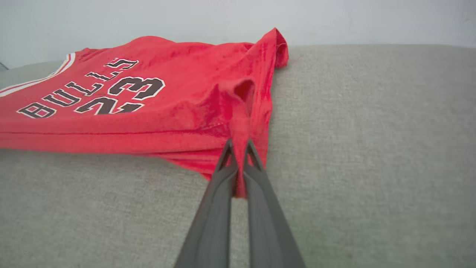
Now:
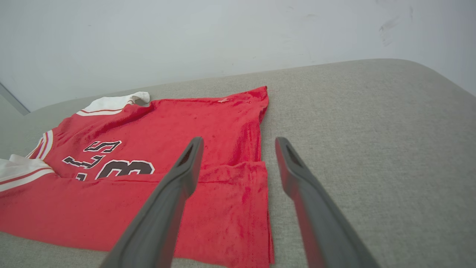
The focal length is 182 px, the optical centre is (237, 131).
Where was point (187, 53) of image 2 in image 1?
[160, 9]
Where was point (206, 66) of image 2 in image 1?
[188, 31]
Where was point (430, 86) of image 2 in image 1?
out of view
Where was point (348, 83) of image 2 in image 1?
[395, 104]
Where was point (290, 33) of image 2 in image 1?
out of view
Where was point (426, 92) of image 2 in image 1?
out of view
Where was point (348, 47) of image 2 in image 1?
[386, 25]
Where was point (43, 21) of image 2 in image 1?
out of view
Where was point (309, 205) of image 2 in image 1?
on the gripper
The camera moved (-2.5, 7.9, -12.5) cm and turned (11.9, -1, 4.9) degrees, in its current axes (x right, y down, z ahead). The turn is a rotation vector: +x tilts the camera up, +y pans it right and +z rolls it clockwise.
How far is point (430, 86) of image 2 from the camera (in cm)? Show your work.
In image 1: out of view, so can't triangulate
Depth by eye ≈ 27.4 cm
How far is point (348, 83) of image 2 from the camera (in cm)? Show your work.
In image 1: (395, 104)
Lens distortion: too large to triangulate
Depth by eye ≈ 30.8 cm
